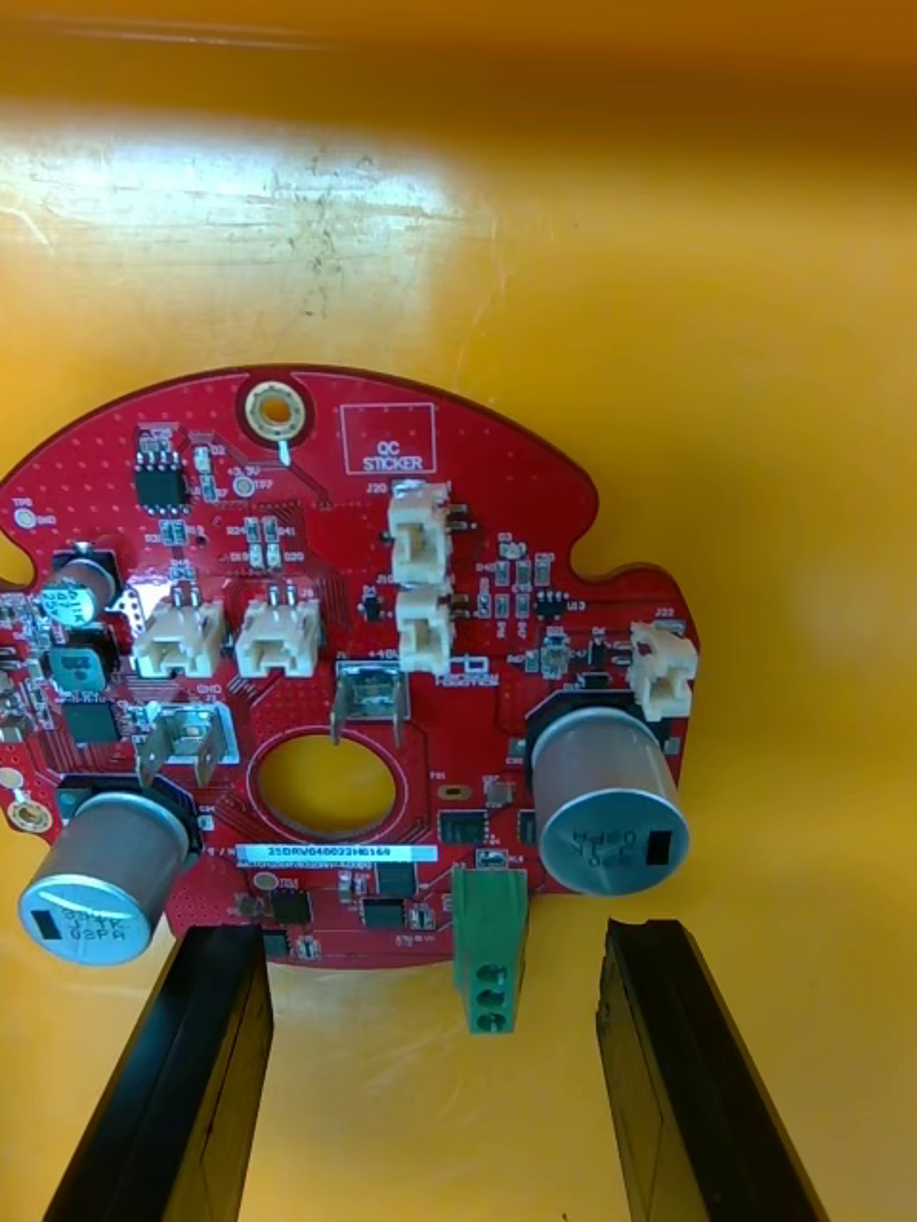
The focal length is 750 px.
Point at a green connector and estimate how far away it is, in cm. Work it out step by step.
Location: (490, 946)
Edge pixels: (490, 865), (490, 1033)
Size in the image = 1033 - 865 = 168 px
Actual size: about 2.2 cm
Depth = focal length * actual size / size in the image = 750 * 2.2 / 168 = 9.8 cm
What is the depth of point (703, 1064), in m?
0.077
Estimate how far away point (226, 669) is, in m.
0.090
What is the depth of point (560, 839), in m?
0.080
